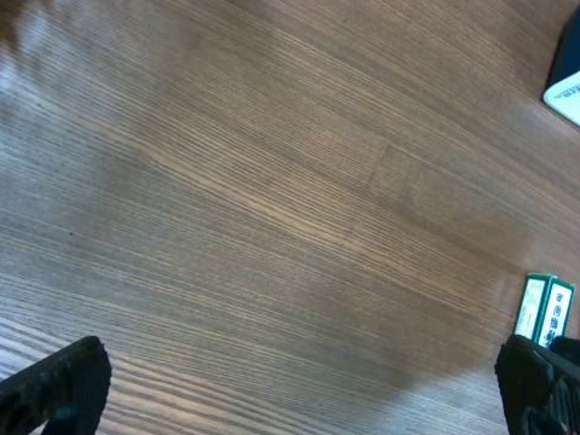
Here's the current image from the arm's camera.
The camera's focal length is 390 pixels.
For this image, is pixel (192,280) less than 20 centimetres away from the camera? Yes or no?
No
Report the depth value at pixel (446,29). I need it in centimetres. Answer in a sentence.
The estimated depth of pixel (446,29) from the camera is 34.4 centimetres.
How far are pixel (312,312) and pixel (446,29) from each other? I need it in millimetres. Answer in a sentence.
From pixel (312,312) to pixel (446,29) it is 274 millimetres.
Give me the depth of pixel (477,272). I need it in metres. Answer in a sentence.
Relative to the camera, pixel (477,272) sits at a depth of 0.343 metres.
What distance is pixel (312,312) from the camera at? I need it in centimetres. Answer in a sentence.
In this image, the depth of pixel (312,312) is roughly 29.7 centimetres.
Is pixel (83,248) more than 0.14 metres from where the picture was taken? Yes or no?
Yes
